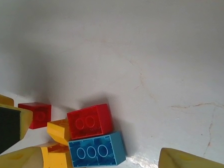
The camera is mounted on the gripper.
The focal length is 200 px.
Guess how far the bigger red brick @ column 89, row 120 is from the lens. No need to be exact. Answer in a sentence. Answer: Its depth is about 22 cm.
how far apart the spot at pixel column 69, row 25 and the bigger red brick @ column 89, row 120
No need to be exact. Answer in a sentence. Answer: That's roughly 13 cm.
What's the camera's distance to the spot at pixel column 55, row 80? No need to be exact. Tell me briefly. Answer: Looks like 28 cm.
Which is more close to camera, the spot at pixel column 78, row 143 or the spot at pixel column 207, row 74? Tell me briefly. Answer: the spot at pixel column 207, row 74
